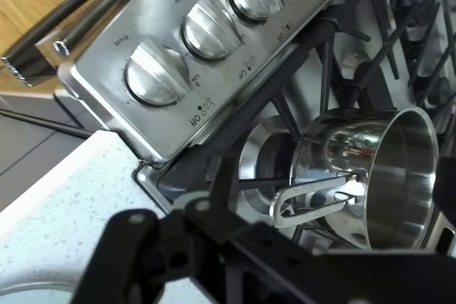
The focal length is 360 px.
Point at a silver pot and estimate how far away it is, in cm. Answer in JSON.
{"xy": [365, 156], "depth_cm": 33.2}
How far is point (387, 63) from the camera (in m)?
0.592
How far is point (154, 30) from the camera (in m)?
0.316
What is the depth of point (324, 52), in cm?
43.5
